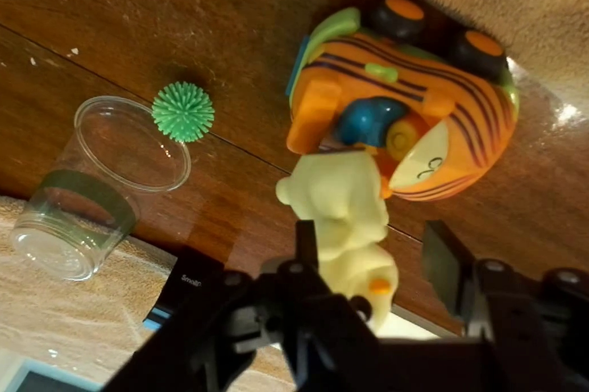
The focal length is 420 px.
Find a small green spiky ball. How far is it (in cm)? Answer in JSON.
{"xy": [182, 111], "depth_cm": 26.2}
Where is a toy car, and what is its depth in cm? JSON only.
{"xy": [402, 103], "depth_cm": 20.2}
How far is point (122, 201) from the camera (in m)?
0.280
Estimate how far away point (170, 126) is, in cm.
26.7
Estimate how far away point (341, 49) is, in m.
0.198
